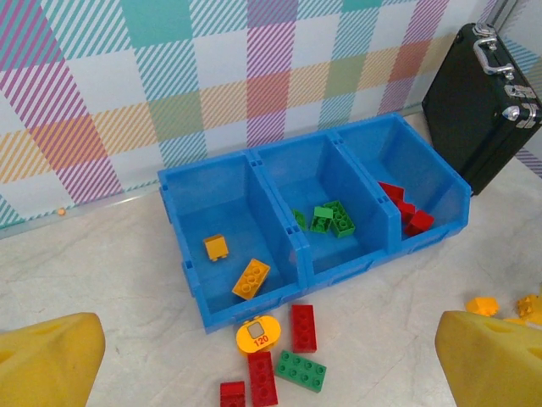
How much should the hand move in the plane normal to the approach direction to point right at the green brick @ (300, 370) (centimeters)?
right by 4.5, down by 32.1
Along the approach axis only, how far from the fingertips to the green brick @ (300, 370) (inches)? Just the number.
9.1
